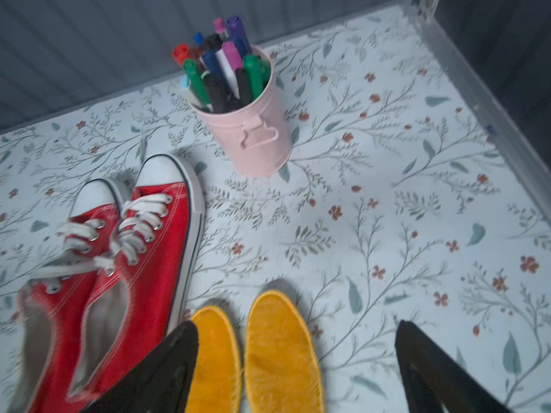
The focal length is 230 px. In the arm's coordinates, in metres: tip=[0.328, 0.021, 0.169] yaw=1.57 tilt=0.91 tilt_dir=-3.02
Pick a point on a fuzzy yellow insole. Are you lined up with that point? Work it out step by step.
Fuzzy yellow insole: at (282, 374)
Spot straight below the gripper: (323, 324)
Error right in the picture ≈ -0.038 m
Error up in the picture ≈ -0.040 m
Picture right, in the arm's axes = (cos(yaw), sin(yaw)) = (cos(1.57), sin(1.57)) = (0.001, 1.000)
Picture up, in the arm's axes = (-sin(yaw), cos(yaw)) = (-1.000, 0.001)
Move = error right × picture right + error up × picture up = -0.038 × (0.001, 1.000) + (-0.040) × (-1.000, 0.001) = (0.040, -0.038) m
New position = tip + move = (0.328, 0.021) + (0.040, -0.038) = (0.368, -0.017) m
Distance to move = √(0.040² + (-0.038)²) = 0.055 m
Lined up (within 0.02 m)? 0.055 ≥ 0.02, so no
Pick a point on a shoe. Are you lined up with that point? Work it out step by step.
Shoe: at (138, 296)
Spot straight below the gripper: (323, 324)
Error right in the picture ≈ -0.182 m
Error up in the picture ≈ 0.022 m
Picture right, in the arm's axes = (cos(yaw), sin(yaw)) = (cos(1.57), sin(1.57)) = (0.001, 1.000)
Picture up, in the arm's axes = (-sin(yaw), cos(yaw)) = (-1.000, 0.001)
Move = error right × picture right + error up × picture up = -0.182 × (0.001, 1.000) + 0.022 × (-1.000, 0.001) = (-0.022, -0.182) m
New position = tip + move = (0.328, 0.021) + (-0.022, -0.182) = (0.306, -0.161) m
Distance to move = √((-0.022)² + (-0.182)²) = 0.183 m
Lined up (within 0.02 m)? 0.183 ≥ 0.02, so no
